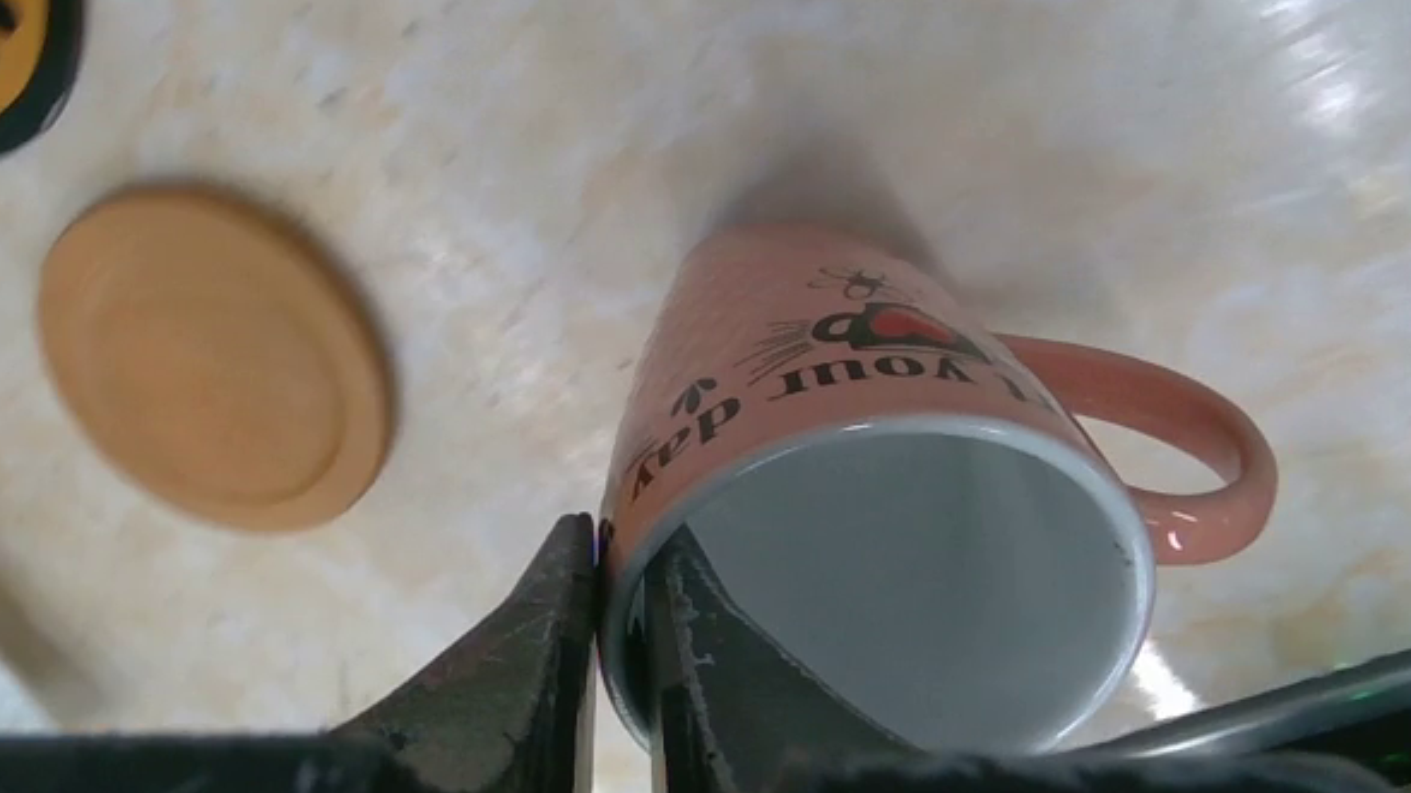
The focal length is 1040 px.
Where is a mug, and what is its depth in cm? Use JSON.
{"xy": [933, 544], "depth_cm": 15.7}
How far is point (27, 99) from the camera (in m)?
0.223
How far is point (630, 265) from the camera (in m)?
0.215
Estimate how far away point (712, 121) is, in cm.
19.7
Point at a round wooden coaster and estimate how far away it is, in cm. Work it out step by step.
Position in the image: (210, 347)
Opposite edges: (93, 210), (339, 512)
Size in pixels = sqrt((339 - 93)^2 + (512 - 210)^2) = 390 px
Physical size: about 8.9 cm
Depth = focal length * physical size / size in pixels = 1040 * 8.9 / 390 = 23.7 cm
